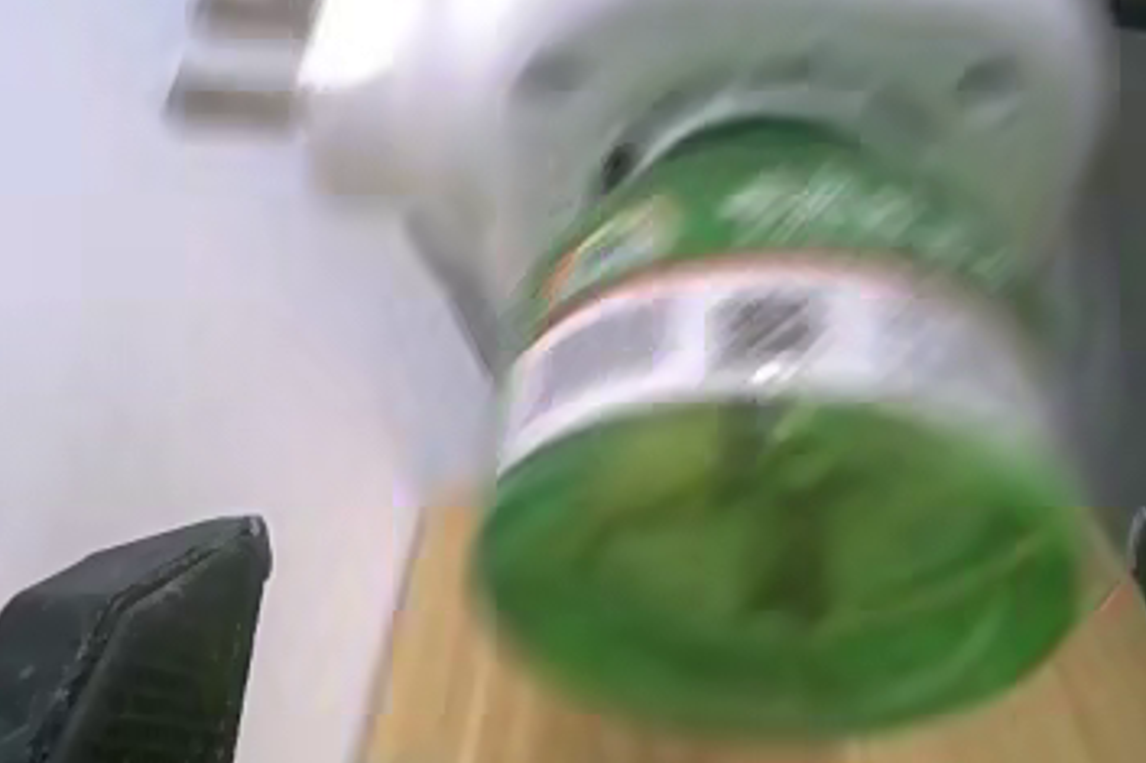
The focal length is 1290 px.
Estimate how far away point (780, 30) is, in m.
0.108
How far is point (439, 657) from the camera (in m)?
0.547
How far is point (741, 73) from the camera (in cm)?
11.1
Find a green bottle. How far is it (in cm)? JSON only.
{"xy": [719, 339], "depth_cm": 8.8}
